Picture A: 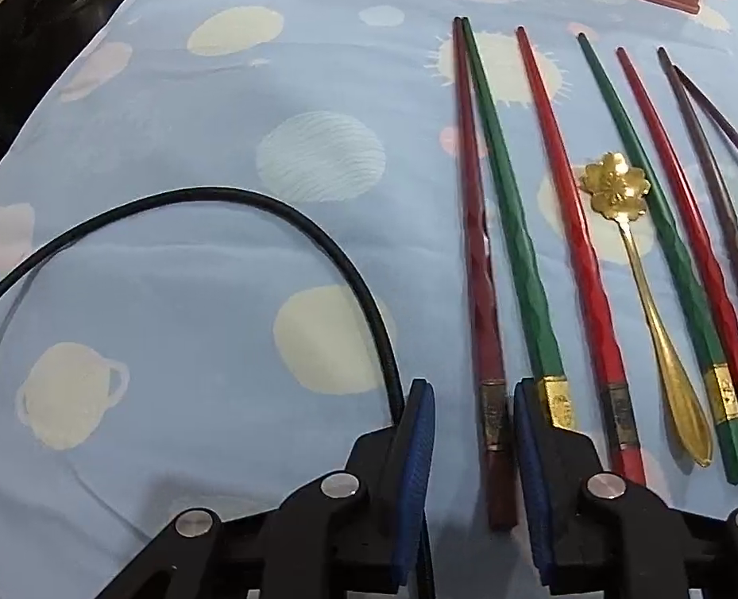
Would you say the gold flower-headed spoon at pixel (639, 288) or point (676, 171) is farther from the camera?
It's point (676, 171).
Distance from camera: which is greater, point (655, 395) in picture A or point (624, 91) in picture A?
Point (624, 91) in picture A, it's more distant.
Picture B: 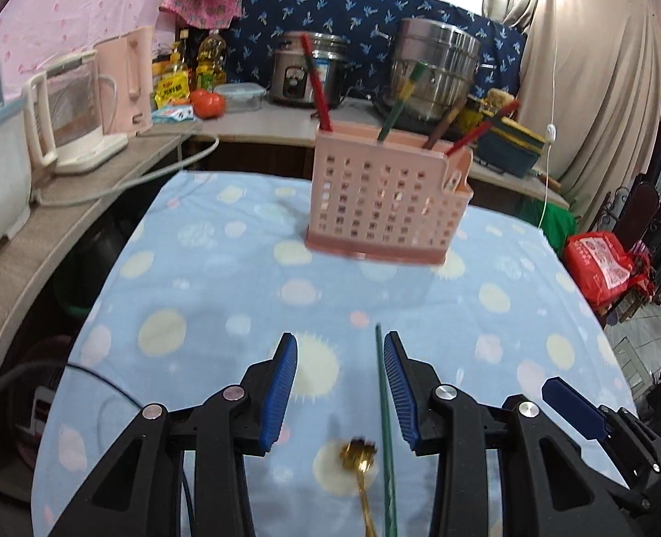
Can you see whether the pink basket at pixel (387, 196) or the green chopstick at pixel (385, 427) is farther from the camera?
The pink basket is further away.
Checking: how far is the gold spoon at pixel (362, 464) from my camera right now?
Around 170 millimeters.
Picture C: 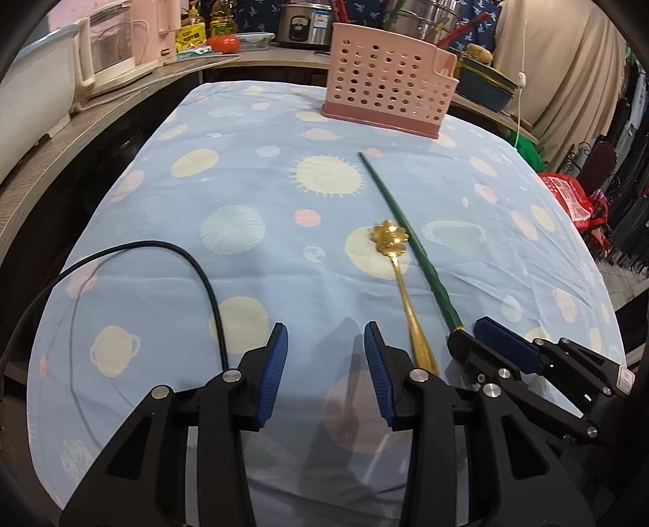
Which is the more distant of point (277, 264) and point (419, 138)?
Point (419, 138) is more distant.
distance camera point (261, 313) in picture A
About 142 millimeters from the camera.
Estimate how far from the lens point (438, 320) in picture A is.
It's roughly 140 millimeters from the lens.
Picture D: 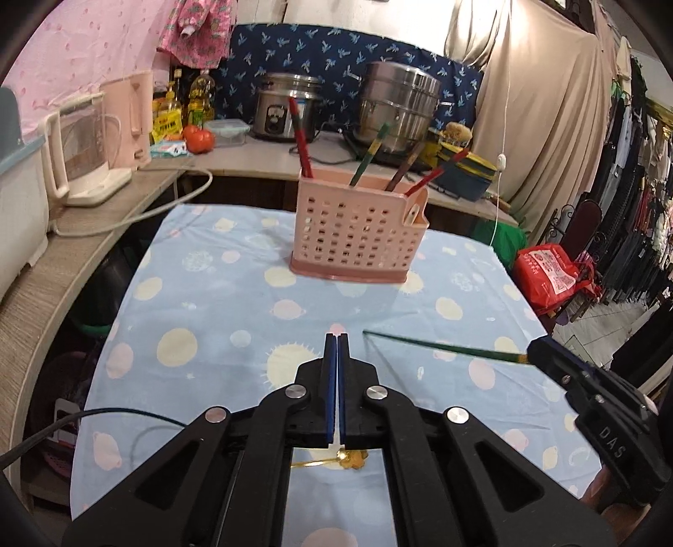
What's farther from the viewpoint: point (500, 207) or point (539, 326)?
The more distant is point (500, 207).
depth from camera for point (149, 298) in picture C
It's 129 millimeters away.
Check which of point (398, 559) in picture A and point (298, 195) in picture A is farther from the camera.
Point (298, 195) in picture A sits farther back.
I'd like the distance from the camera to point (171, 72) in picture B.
582 millimeters from the camera.
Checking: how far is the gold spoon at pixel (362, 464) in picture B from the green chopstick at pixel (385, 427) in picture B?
It comes to 37 millimeters.
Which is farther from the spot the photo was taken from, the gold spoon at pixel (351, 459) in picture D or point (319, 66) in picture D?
Looks like point (319, 66) in picture D.
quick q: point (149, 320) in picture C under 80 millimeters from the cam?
No.
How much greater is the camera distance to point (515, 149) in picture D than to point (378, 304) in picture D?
It's 575 millimeters deeper.
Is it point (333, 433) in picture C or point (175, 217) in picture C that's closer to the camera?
Looks like point (333, 433) in picture C.
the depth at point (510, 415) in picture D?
Looks like 239 millimeters.
